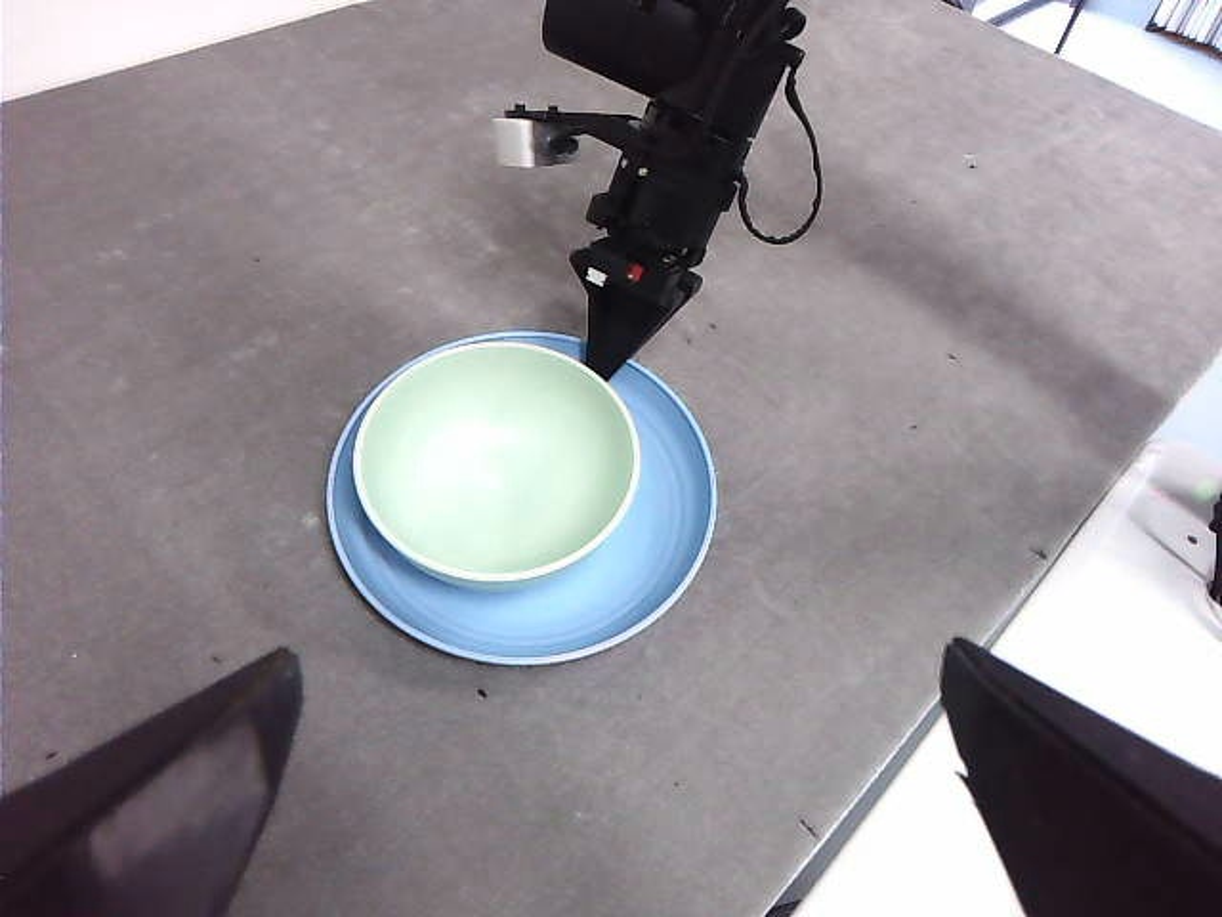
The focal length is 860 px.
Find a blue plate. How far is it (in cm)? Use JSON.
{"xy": [608, 597], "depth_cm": 44.0}
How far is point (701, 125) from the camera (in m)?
0.415
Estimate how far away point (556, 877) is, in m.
0.362
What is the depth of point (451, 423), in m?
0.475
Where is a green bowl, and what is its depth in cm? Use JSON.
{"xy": [499, 453], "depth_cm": 48.1}
